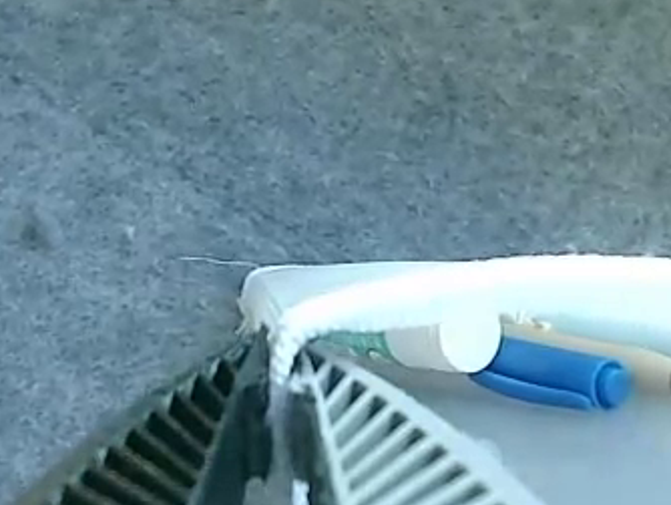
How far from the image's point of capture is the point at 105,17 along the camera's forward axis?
1.105ft

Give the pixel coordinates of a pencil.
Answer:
(643, 355)

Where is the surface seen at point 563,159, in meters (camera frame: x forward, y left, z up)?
(0.339, -0.084, 0.034)

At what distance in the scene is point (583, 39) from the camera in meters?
0.356

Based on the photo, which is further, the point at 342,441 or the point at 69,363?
the point at 69,363

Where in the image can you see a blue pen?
[553, 375]

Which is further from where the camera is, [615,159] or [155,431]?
[615,159]

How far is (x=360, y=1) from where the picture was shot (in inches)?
13.83

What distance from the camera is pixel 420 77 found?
34.3 cm

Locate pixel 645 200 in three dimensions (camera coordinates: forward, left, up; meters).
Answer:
(0.338, -0.114, 0.019)

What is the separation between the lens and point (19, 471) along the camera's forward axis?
283mm

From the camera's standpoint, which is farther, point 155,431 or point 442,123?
point 442,123

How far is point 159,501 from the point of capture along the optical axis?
0.102 metres

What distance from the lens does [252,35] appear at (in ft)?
1.120

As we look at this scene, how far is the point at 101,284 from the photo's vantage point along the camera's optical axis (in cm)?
30.5

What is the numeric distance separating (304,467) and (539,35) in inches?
10.66

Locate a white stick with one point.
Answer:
[432, 345]

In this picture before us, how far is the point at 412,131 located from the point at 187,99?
84 mm

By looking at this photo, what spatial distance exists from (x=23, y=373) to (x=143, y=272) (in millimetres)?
51

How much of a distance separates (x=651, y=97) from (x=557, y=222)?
0.066 metres
